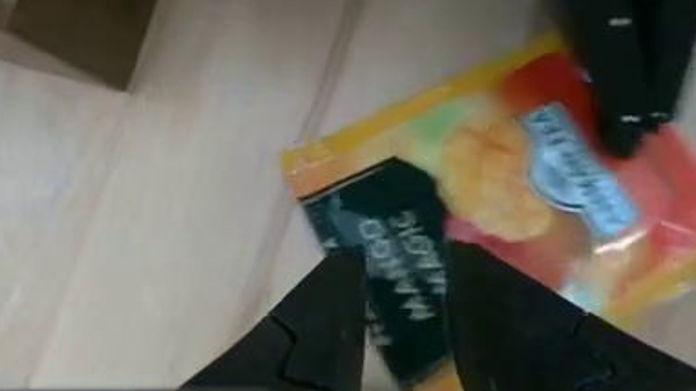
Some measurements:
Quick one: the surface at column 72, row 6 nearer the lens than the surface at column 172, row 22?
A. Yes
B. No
A

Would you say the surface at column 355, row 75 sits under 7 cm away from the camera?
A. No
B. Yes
A

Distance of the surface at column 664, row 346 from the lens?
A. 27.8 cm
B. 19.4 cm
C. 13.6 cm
C

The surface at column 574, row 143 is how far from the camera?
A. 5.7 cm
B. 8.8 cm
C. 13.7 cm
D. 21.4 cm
C

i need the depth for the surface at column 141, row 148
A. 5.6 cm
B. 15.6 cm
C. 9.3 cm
B

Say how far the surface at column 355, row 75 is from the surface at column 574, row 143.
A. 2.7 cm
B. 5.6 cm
B

